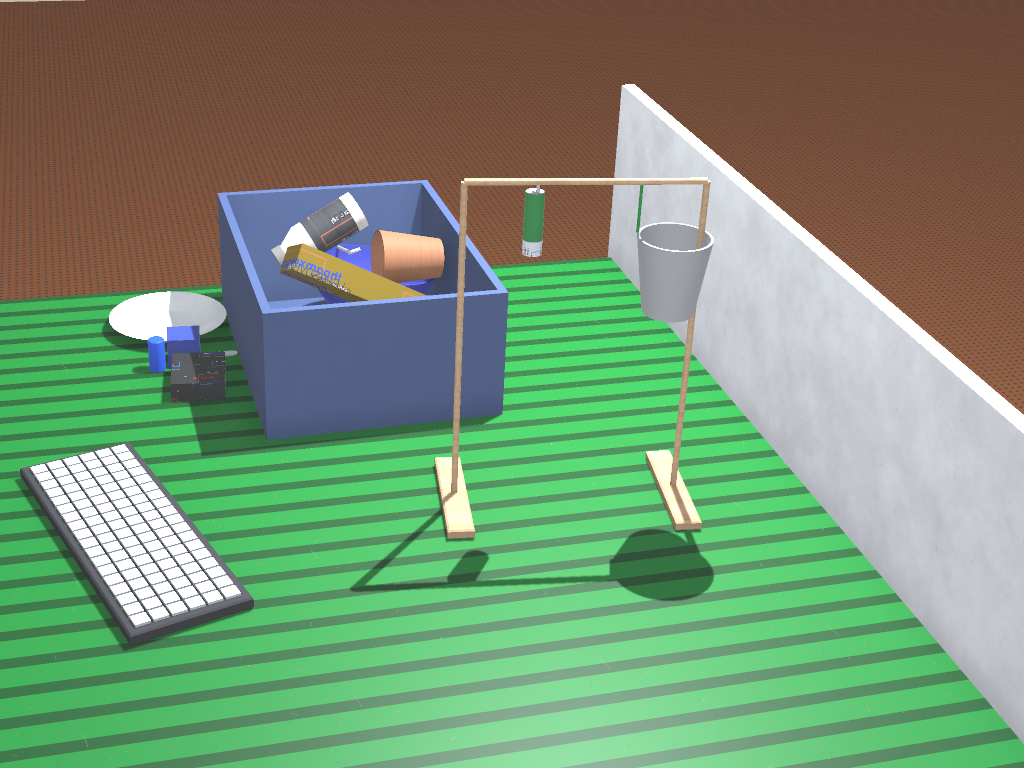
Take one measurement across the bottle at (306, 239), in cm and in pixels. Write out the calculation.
True size ≈ 13.1 cm
Edges: (276, 259), (359, 207)
Apparent size = sqrt((359 - 276)^2 + (259 - 207)^2) = 98 px
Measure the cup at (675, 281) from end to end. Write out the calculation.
True size ≈ 11.0 cm
Edges: (675, 223), (675, 321)
Apparent size = 321 - 223 = 98 px
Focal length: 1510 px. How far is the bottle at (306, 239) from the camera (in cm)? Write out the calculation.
Distance from the camera = focal length * true size / apparent size = 1510 * 13.1 / 98 = 201.8 cm
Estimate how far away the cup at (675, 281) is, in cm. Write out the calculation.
Distance from the camera = focal length * true size / apparent size = 1510 * 11.0 / 98 = 169.5 cm
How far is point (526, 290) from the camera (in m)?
2.260
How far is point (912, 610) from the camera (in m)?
1.578
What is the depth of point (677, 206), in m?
2.101
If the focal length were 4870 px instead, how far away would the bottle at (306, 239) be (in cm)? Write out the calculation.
Distance from the camera = focal length * true size / apparent size = 4870 * 13.1 / 98 = 651.0 cm
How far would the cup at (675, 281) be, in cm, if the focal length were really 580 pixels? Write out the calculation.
Distance from the camera = focal length * true size / apparent size = 580 * 11.0 / 98 = 65.1 cm
